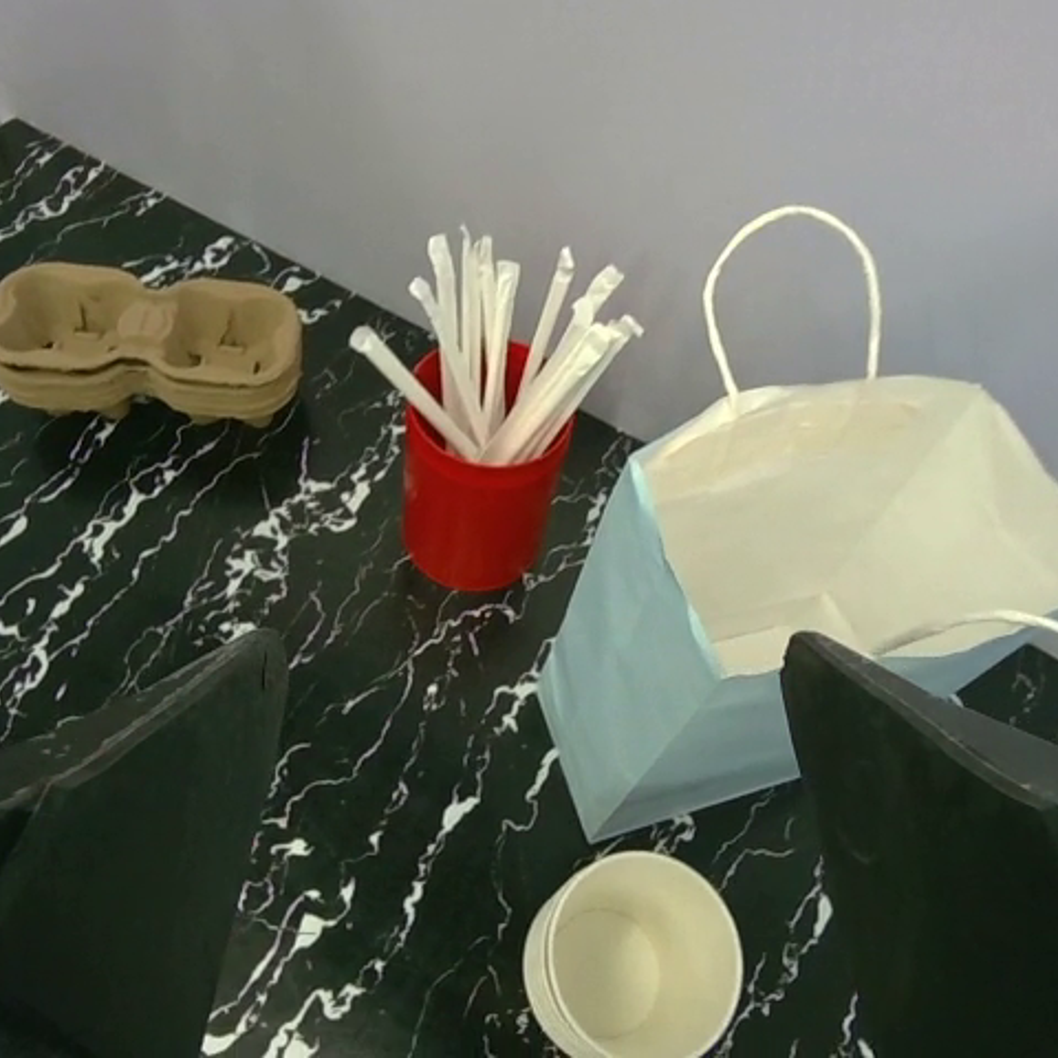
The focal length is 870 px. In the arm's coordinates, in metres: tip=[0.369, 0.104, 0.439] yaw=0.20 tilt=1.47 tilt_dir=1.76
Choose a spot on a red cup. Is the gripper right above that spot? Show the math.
Red cup: pixel (477, 519)
Going straight down, the gripper lands at: (424, 983)
Error right in the image: about 0.011 m
Error up in the image: about 0.257 m
Image right, in the arm's axes = (cos(yaw), sin(yaw)) = (cos(0.20), sin(0.20)) = (0.980, 0.199)
Image up, in the arm's axes = (-sin(yaw), cos(yaw)) = (-0.199, 0.980)
Move = error right * image right + error up * image up = 0.011 * (0.980, 0.199) + 0.257 * (-0.199, 0.980) = (-0.040, 0.254) m
Target = tip + move = (0.369, 0.104) + (-0.040, 0.254) = (0.329, 0.358) m
Distance to move = sqrt((-0.040)^2 + 0.254^2) = 0.257 m
Lined up (within 0.02 m)? 0.257 >= 0.02, so no
